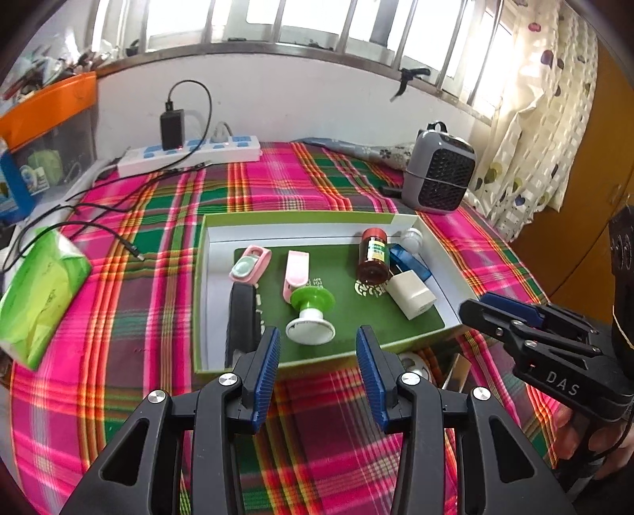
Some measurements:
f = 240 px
Along the viewing direction, how far away is the shallow green cardboard tray at pixel (199, 300), in cm? Write numbers in words.
Sixteen centimetres.
Looking at this photo, what's the depth of the white power strip at pixel (193, 160), in cm? Write numbers in words.
Thirty-three centimetres.
Depth estimate for point (218, 244), please. Answer in cm. Write numbers in words.
Twenty-three centimetres.
camera to point (466, 86) distance pls
Answer in cm. Write numbers in words.
Forty-eight centimetres.
Estimate the distance between the camera and point (491, 365). Answer in cm. Write numbers in words.
Nineteen centimetres.
What's the range from the camera to point (255, 436), in cm? Write numbers in words.
Thirteen centimetres.
How far from the white power strip at pixel (193, 160) is the shallow green cardboard tray at pixel (199, 300), in cm? Write numbers in words.
Twenty-nine centimetres.
